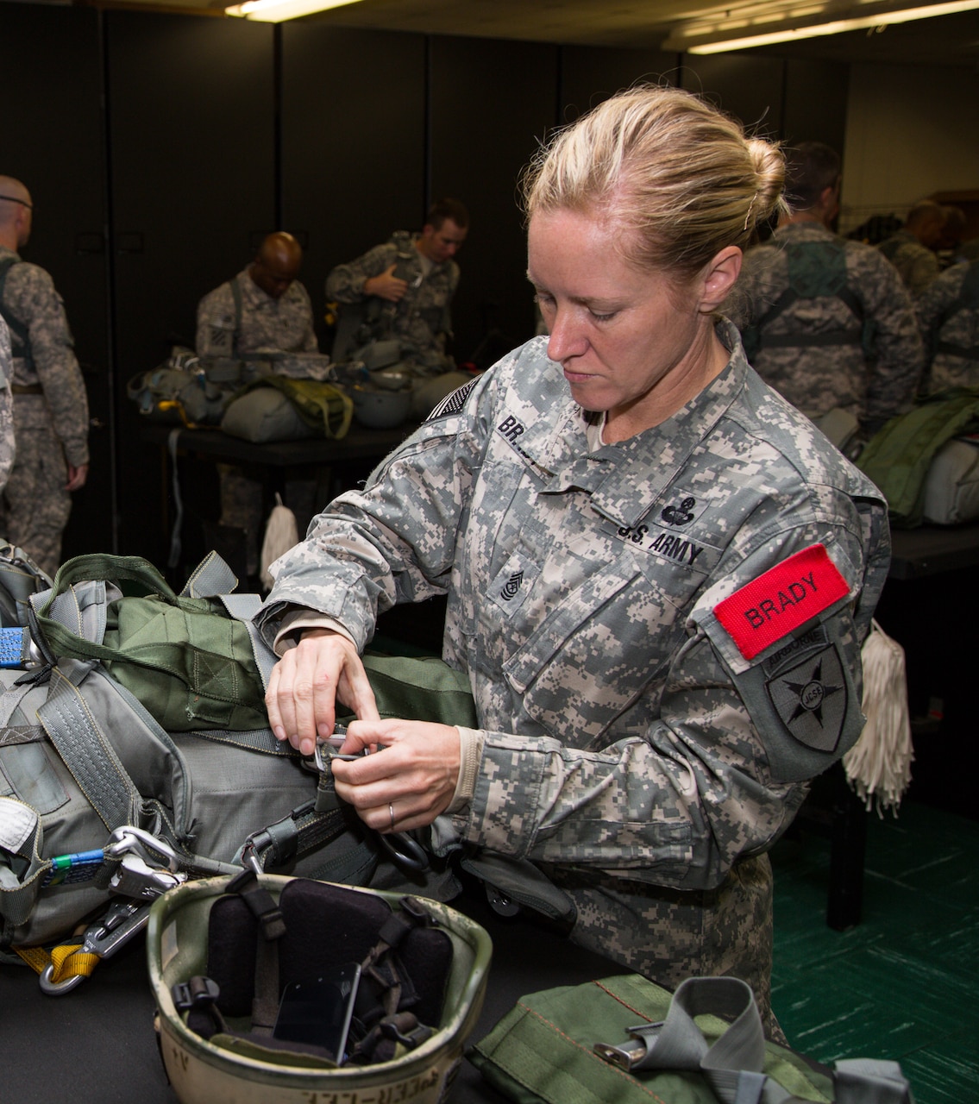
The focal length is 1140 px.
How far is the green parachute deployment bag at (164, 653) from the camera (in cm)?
108.4
